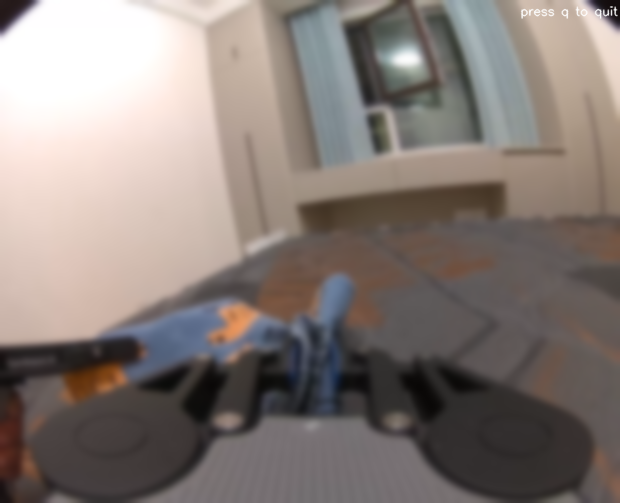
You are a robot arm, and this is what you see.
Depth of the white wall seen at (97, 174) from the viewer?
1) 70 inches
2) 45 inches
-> 2) 45 inches
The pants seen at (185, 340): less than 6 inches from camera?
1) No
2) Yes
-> 1) No
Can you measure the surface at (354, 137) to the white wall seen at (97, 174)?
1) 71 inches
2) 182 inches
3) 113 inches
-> 1) 71 inches
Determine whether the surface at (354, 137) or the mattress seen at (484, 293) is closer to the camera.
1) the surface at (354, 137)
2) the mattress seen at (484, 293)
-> 2) the mattress seen at (484, 293)
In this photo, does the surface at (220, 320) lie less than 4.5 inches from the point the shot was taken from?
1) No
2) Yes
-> 1) No
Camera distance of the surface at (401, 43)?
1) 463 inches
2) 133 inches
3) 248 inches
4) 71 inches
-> 4) 71 inches
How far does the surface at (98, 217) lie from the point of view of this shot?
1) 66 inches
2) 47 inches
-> 2) 47 inches
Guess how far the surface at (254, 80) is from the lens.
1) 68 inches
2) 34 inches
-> 1) 68 inches
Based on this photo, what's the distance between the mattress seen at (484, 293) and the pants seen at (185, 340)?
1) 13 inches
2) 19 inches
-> 2) 19 inches
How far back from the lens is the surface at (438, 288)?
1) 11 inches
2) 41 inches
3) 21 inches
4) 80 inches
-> 3) 21 inches
